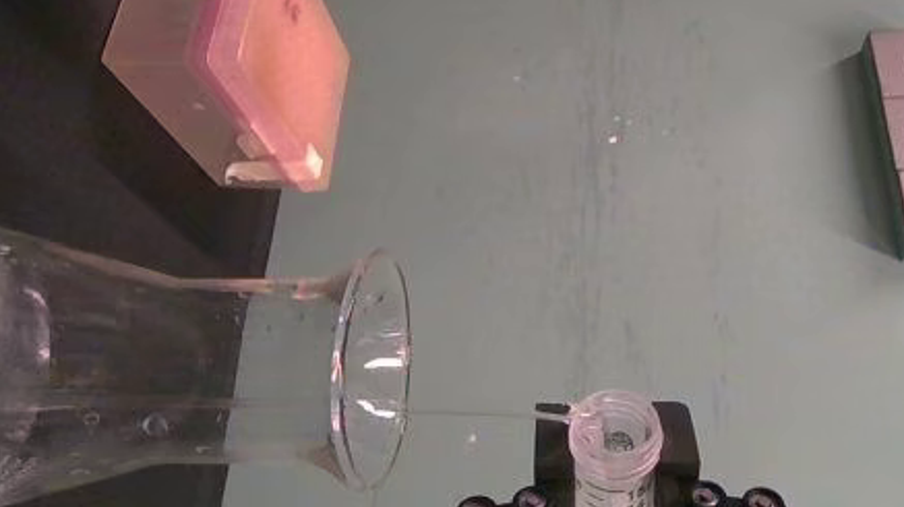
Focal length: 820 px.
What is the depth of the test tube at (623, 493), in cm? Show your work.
Real span: about 1.4 cm
Endpoints: (576, 493), (652, 493)
Apparent span = 652 - 576 = 76 px
Depth = focal length * real span / apparent span = 820 * 1.4 / 76 = 15.1 cm
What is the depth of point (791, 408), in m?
0.733
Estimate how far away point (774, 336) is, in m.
0.763
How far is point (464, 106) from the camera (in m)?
0.881
